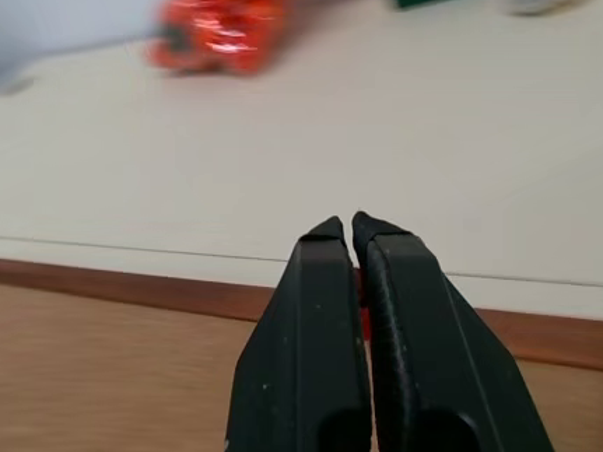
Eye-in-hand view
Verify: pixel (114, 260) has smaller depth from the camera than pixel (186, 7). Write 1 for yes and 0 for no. 1
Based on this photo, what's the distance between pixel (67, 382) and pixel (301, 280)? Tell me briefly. They're about 22 cm apart.
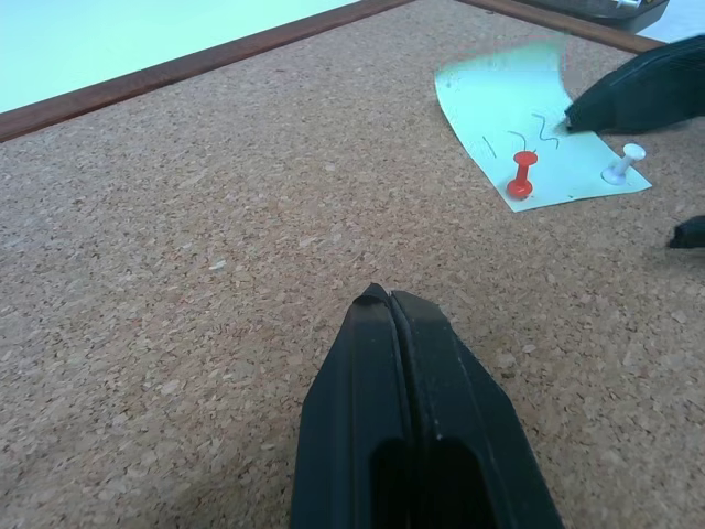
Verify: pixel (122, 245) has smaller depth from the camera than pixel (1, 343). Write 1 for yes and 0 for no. 0
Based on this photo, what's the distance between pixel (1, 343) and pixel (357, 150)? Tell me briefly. They're about 12 cm apart.
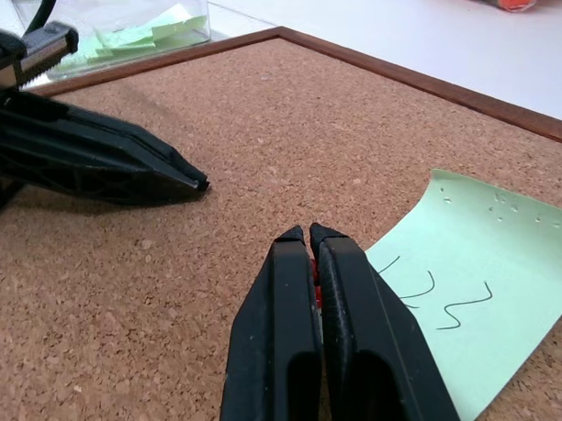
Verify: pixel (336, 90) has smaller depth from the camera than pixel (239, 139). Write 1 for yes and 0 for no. 0
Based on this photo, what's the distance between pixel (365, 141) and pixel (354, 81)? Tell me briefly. They're about 7 cm apart.
